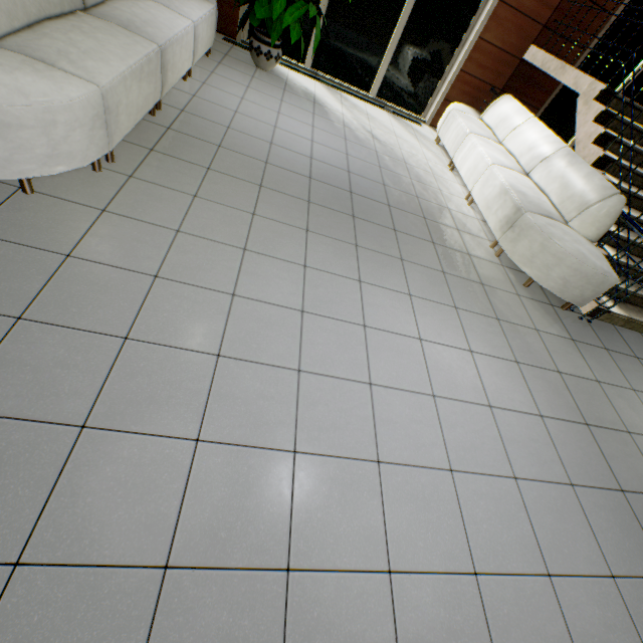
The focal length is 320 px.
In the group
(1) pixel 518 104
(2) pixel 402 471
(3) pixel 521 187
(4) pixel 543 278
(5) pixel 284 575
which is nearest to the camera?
(5) pixel 284 575

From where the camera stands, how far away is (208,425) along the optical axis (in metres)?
1.65

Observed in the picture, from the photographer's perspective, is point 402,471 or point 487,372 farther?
point 487,372

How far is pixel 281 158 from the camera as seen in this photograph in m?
3.68

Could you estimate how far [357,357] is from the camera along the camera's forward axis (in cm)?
227

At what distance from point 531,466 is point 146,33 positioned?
15.8 ft

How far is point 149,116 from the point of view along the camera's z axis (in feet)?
10.7

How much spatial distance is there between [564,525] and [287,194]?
3.41 m

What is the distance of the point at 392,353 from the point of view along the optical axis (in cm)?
241

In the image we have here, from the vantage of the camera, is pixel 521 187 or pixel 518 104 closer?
pixel 521 187

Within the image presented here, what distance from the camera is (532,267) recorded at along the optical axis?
362 centimetres

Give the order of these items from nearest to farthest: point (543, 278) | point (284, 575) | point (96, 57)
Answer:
point (284, 575) → point (96, 57) → point (543, 278)

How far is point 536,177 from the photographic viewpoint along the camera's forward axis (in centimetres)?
440

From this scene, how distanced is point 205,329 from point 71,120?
5.12ft

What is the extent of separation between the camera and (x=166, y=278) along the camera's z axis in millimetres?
2119

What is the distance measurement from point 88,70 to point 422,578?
145 inches

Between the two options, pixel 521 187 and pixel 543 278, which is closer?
pixel 543 278

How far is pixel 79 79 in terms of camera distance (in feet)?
6.84

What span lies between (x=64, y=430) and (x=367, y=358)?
5.65ft

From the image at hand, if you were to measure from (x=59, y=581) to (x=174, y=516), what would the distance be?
39 centimetres

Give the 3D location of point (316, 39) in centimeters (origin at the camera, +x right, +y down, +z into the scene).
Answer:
(-7, -423, 482)

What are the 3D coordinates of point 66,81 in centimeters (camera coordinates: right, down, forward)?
(-159, -150, 201)

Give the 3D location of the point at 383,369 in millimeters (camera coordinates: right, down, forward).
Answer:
(440, 339, 2287)
